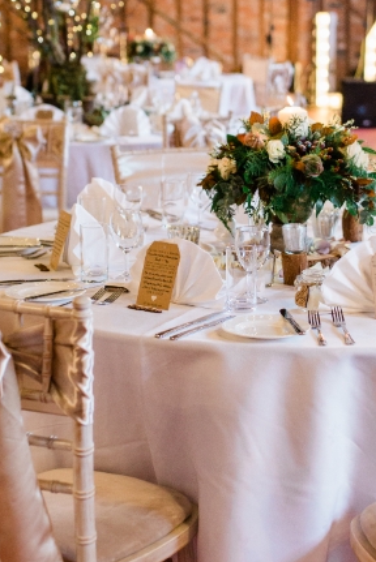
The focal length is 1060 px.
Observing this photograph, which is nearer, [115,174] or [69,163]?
[115,174]

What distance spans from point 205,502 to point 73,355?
1.95 ft

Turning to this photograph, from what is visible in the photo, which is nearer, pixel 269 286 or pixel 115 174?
pixel 269 286

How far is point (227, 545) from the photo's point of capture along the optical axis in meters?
2.26

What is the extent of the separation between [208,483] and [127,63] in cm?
873

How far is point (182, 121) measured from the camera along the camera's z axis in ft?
17.2

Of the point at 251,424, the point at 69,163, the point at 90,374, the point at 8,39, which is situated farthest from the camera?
the point at 8,39

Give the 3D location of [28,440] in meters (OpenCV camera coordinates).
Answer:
(-0.29, 0.29, 2.02)

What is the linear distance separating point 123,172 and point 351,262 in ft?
6.24

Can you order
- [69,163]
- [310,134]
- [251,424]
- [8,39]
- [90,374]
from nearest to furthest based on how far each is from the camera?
[90,374], [251,424], [310,134], [69,163], [8,39]

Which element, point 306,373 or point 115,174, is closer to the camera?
point 306,373

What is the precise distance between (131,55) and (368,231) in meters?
7.76

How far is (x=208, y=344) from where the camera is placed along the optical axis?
2.21m

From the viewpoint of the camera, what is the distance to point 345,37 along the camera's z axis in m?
15.8

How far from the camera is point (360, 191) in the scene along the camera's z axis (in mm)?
2606

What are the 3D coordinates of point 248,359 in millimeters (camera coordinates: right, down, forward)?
(125, 160, 2185)

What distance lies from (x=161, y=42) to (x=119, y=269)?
765 cm

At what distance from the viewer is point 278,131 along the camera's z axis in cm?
262

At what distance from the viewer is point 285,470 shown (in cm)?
225

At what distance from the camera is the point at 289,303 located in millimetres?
2521

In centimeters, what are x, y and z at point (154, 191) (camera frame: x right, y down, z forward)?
(-12, -32, 381)

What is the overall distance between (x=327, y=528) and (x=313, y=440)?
0.21 m

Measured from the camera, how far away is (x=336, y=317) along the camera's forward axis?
2.34 meters
